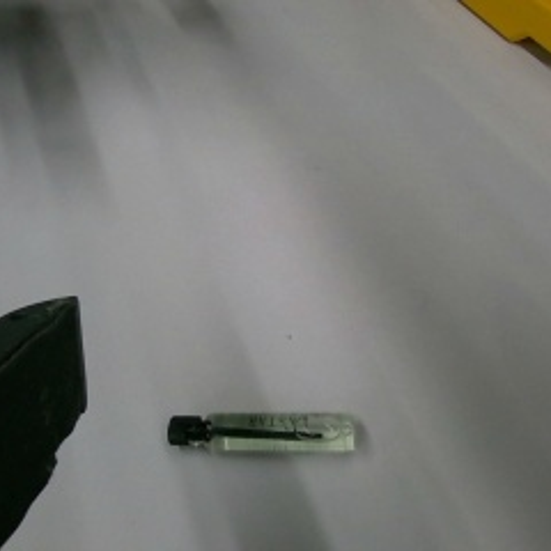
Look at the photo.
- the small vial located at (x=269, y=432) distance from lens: 0.14m
